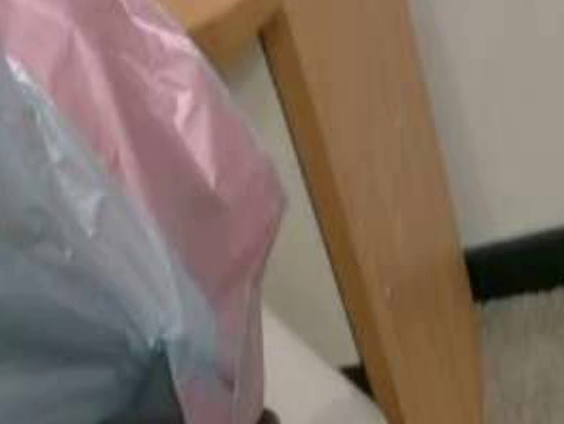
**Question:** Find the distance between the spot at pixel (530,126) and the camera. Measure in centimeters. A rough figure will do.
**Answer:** 72

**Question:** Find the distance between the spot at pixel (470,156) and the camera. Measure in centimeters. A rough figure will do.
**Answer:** 73

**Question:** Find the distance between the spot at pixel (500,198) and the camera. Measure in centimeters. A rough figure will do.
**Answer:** 75

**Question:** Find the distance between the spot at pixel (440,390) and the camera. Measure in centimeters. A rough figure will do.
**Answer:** 51

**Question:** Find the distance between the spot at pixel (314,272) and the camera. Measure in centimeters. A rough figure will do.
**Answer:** 36

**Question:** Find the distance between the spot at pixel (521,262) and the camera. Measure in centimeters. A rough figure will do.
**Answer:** 78

